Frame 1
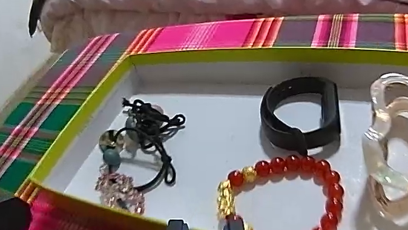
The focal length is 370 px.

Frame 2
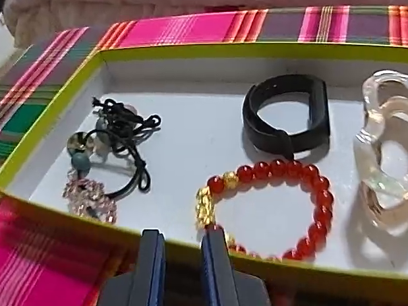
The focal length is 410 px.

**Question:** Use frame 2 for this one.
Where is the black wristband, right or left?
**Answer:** right

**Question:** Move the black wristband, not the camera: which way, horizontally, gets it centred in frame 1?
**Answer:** left

